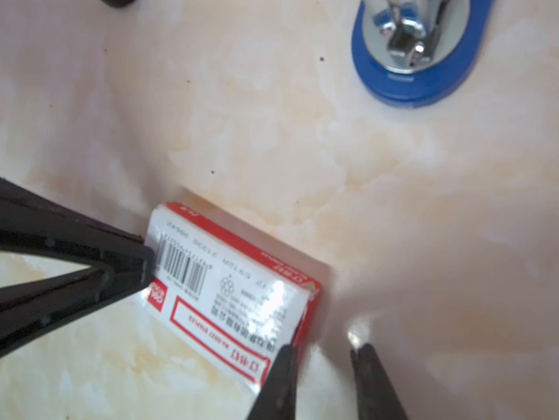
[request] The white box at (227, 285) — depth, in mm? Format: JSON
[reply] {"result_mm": 115}
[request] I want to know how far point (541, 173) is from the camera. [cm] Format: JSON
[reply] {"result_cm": 7.4}
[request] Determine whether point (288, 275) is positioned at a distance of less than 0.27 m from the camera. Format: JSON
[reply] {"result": true}
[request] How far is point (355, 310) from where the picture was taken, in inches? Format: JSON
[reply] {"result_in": 4.1}
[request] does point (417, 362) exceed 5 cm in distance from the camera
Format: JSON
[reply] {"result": true}
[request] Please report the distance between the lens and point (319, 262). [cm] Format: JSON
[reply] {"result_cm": 10.9}
